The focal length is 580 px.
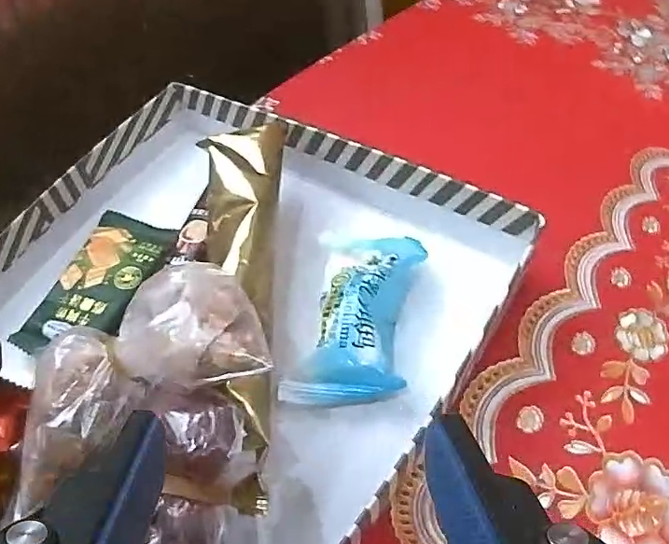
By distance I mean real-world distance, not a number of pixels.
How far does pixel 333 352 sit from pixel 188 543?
0.088 m

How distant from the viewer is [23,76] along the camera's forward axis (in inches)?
16.81

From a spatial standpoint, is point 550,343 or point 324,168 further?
point 324,168

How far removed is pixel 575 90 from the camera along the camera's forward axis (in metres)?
0.346

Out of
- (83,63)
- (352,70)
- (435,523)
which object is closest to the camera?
(435,523)

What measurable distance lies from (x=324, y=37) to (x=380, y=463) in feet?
1.996

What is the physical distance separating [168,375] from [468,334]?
0.127 meters

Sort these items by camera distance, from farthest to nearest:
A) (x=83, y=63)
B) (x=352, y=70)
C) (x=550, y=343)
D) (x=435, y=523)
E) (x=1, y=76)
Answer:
(x=83, y=63)
(x=1, y=76)
(x=352, y=70)
(x=550, y=343)
(x=435, y=523)

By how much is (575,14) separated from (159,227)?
367 mm

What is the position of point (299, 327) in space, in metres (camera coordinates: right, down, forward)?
(-0.015, 0.024, 0.249)

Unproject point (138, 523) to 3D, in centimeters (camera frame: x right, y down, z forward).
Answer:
(-3.4, 4.4, 9.0)

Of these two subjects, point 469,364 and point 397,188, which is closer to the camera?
point 469,364

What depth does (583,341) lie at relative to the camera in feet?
0.773

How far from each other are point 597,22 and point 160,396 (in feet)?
1.400

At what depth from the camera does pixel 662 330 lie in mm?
233

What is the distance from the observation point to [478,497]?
89 mm

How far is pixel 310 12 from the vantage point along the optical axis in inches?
25.54

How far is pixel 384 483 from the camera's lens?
0.565 ft

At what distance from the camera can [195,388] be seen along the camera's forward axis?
0.176 metres

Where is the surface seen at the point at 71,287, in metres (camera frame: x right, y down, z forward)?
(-0.130, 0.007, 0.264)

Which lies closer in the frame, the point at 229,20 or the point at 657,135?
the point at 657,135

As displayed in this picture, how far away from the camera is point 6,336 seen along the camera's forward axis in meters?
0.262

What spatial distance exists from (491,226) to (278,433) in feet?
0.419
